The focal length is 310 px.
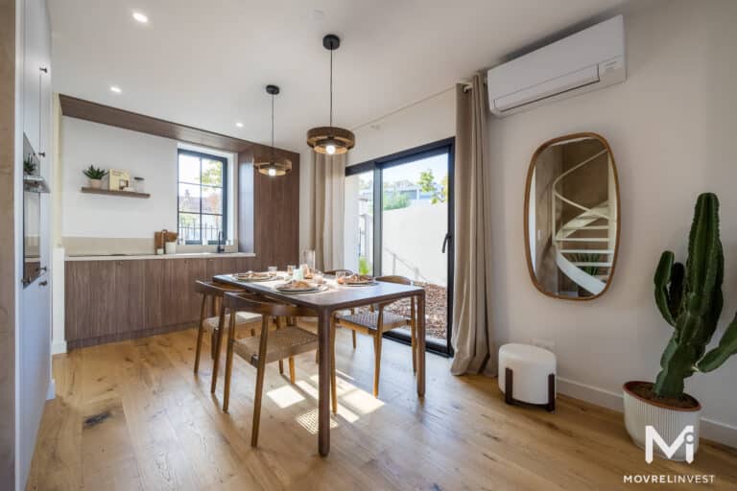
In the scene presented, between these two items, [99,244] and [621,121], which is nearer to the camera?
[621,121]

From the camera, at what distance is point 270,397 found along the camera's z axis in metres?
2.21

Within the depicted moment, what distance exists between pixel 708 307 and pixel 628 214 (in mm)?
696

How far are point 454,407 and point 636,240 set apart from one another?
160 cm

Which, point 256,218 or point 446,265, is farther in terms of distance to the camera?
point 256,218

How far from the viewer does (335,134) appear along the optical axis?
81.1 inches

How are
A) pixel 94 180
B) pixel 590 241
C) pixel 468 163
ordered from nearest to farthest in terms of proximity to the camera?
pixel 590 241
pixel 468 163
pixel 94 180

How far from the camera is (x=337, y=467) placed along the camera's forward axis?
1524 mm

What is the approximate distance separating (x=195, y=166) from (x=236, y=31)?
2830mm

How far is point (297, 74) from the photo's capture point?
8.77 ft

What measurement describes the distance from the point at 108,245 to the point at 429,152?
150 inches

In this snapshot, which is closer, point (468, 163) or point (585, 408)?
point (585, 408)

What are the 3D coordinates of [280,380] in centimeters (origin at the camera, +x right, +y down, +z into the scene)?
(-70, 107, 248)

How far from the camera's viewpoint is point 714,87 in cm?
174

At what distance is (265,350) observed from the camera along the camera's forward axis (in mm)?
1706

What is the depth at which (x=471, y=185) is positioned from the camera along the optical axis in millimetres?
2631

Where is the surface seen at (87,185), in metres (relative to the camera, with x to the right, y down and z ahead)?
(-3.17, -0.68, 3.52)

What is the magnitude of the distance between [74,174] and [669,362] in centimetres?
533

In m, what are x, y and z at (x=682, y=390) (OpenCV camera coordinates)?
(1.66, 0.77, 1.64)

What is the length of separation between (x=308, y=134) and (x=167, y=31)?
3.91ft

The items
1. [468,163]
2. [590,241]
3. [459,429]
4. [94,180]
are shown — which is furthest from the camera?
[94,180]

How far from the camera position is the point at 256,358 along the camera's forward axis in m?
1.76

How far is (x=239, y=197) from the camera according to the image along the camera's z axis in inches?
185
